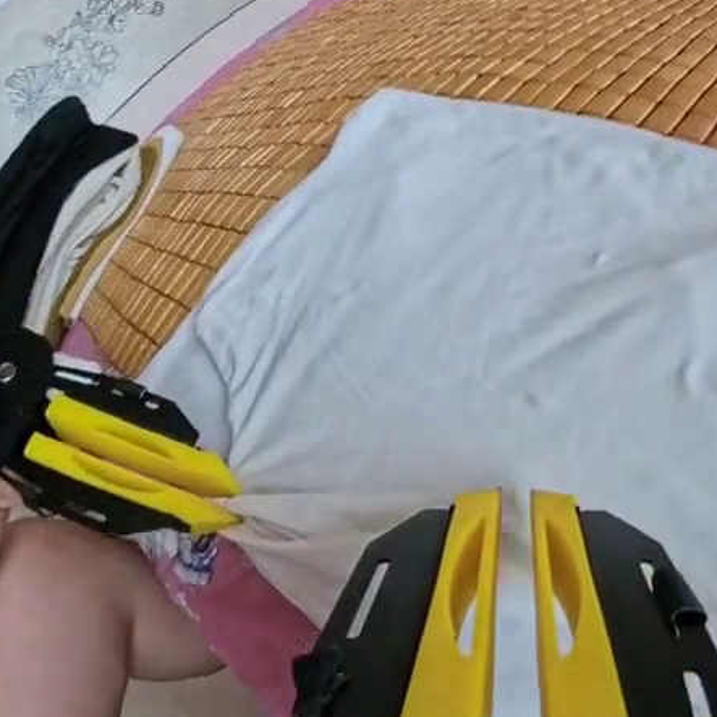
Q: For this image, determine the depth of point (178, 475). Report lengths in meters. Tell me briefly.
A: 0.249 m or so.
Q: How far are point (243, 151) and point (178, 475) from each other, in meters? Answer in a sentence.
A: That's roughly 0.462 m.
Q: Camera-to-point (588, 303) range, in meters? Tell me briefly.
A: Looks like 0.211 m.
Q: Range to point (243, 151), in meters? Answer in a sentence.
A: The camera is 0.577 m from point (243, 151).
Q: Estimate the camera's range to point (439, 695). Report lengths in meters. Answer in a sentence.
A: It's about 0.056 m away.
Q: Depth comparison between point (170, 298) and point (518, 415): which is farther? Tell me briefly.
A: Looks like point (170, 298).
